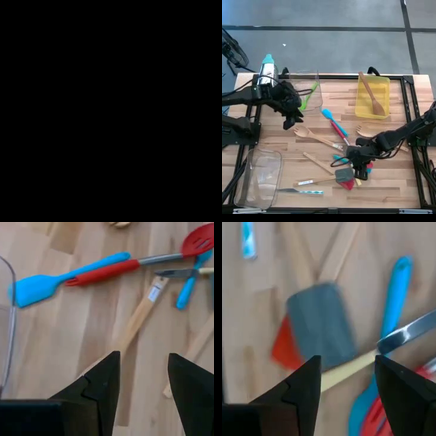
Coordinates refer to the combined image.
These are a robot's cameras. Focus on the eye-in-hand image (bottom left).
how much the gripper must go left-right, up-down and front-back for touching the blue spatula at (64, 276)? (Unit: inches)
Left by 4.3 in; up by 1.3 in; forward by 8.5 in
